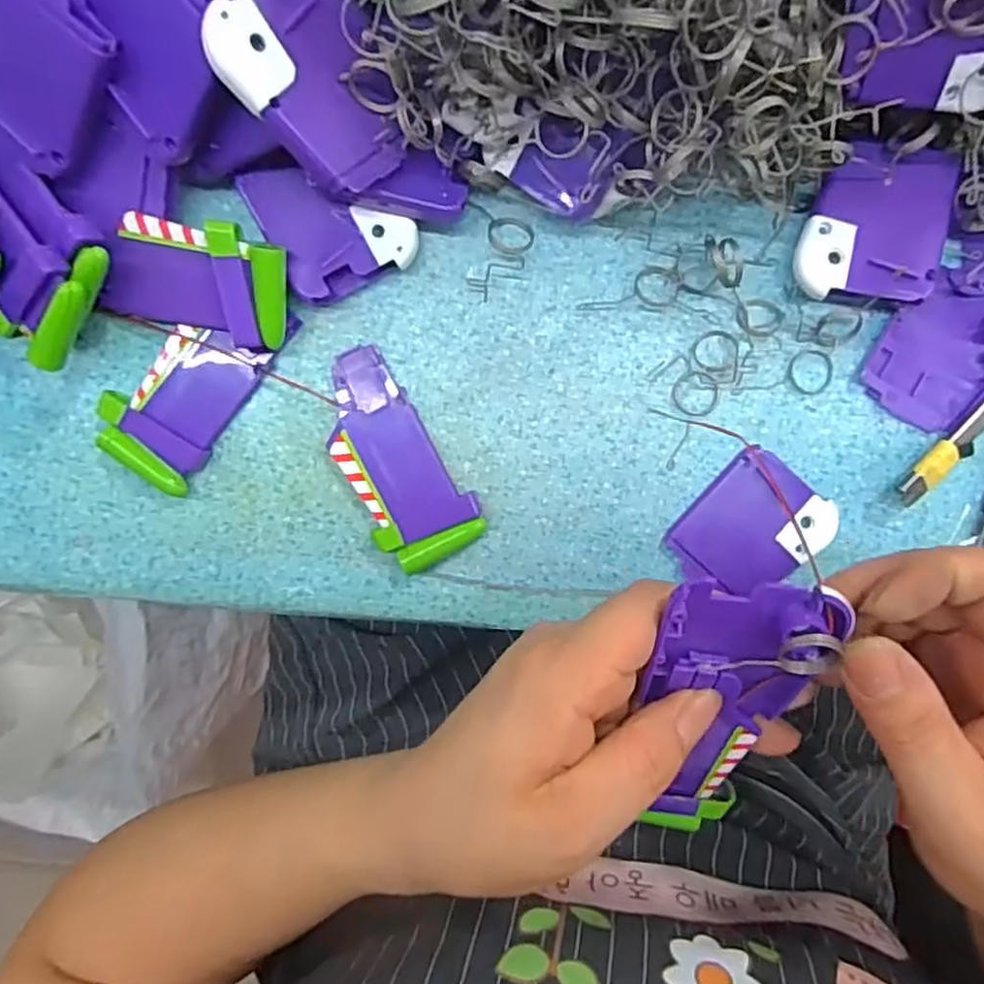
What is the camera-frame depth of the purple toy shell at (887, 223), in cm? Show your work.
Opposite edges: (802, 226), (949, 225)
Actual size parallel to the image plane ≈ 5.7 cm
Size in pixels = sqrt((949 - 802)^2 + (226 - 225)^2) = 147 px
Focal length ≈ 710 px
Distance = focal length * actual size / size in pixels = 710 * 5.7 / 147 = 27.5 cm
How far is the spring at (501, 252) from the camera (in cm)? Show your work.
Opposite edges: (499, 215), (486, 302)
Actual size parallel to the image plane ≈ 3.5 cm
Size in pixels = sqrt((499 - 486)^2 + (302 - 215)^2) = 88 px
Distance = focal length * actual size / size in pixels = 710 * 3.5 / 88 = 28.2 cm
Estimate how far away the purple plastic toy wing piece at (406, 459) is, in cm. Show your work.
Opposite edges: (335, 359), (460, 551)
Actual size parallel to the image plane ≈ 9.4 cm
Size in pixels = sqrt((460 - 335)^2 + (551 - 359)^2) = 229 px
Distance = focal length * actual size / size in pixels = 710 * 9.4 / 229 = 29.1 cm
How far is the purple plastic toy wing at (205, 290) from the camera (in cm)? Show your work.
Opposite edges: (110, 250), (288, 300)
Actual size parallel to the image plane ≈ 7.0 cm
Size in pixels = sqrt((288 - 110)^2 + (300 - 250)^2) = 185 px
Distance = focal length * actual size / size in pixels = 710 * 7.0 / 185 = 26.9 cm
